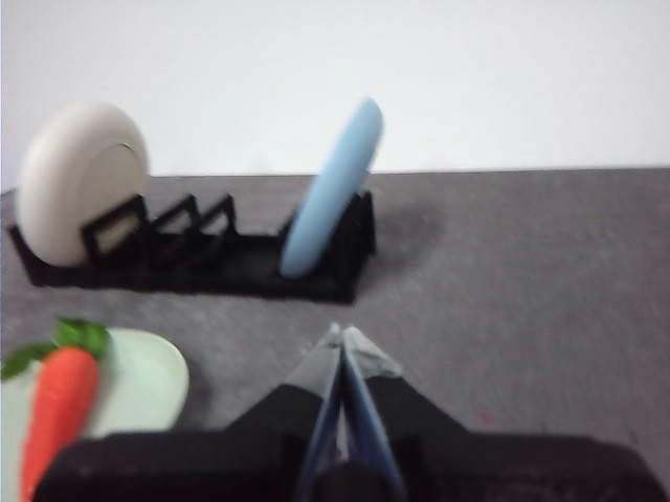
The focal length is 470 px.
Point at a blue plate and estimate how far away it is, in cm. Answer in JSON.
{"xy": [333, 188], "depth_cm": 39.5}
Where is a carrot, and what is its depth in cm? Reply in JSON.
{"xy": [57, 414], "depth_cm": 32.7}
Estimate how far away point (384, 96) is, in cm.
74.6
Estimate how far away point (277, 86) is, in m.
0.78
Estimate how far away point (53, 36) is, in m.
0.82
